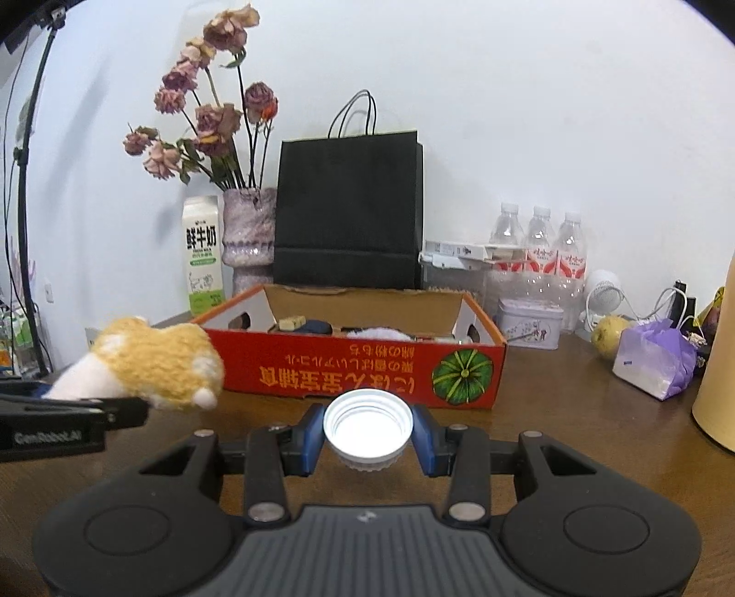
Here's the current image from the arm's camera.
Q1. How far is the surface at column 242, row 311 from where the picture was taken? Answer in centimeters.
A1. around 45.1 cm

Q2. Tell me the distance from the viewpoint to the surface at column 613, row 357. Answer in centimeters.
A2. around 41.2 cm

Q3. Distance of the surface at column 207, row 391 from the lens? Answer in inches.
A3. around 6.8 in

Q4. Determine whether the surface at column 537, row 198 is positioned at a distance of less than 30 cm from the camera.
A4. no

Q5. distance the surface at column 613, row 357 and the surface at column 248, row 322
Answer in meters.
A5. around 0.539 m

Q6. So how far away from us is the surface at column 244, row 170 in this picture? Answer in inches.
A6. around 24.8 in

